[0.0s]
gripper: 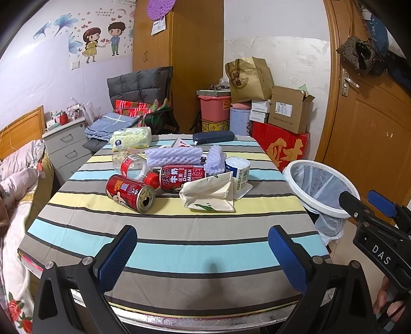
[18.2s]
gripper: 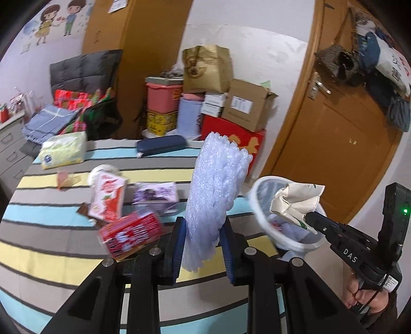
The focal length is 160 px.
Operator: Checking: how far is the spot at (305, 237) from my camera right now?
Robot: Approx. 35.2 centimetres
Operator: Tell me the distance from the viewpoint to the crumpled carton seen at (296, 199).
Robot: Approx. 16.4 centimetres
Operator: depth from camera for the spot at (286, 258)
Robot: Approx. 27.3 centimetres
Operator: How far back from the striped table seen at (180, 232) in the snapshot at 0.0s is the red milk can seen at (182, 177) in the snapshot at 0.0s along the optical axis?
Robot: Approx. 5.7 centimetres
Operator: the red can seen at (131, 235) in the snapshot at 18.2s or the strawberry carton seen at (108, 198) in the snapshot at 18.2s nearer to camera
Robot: The red can
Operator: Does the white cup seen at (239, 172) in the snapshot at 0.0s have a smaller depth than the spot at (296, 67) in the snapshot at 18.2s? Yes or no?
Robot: Yes
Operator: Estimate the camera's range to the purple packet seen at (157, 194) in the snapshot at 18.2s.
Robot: Approx. 24.2 centimetres
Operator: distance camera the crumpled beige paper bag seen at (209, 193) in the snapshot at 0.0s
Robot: Approx. 25.3 centimetres
